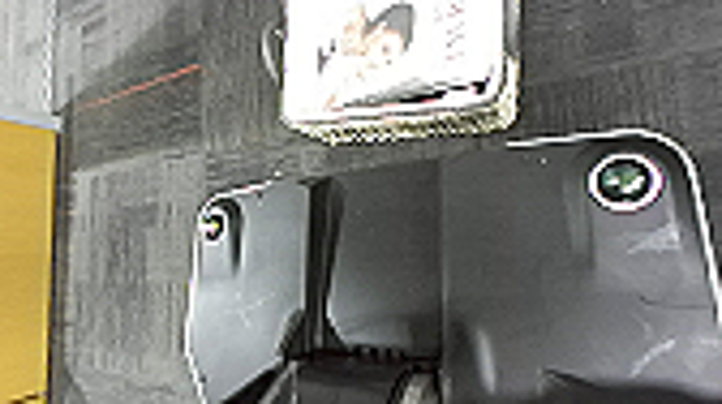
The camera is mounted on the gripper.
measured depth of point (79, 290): 49.3 inches
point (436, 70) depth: 23.0 inches
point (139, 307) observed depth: 43.4 inches
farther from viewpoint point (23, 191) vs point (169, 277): Point (23, 191)
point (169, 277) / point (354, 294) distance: 29.8 inches
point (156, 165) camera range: 43.5 inches
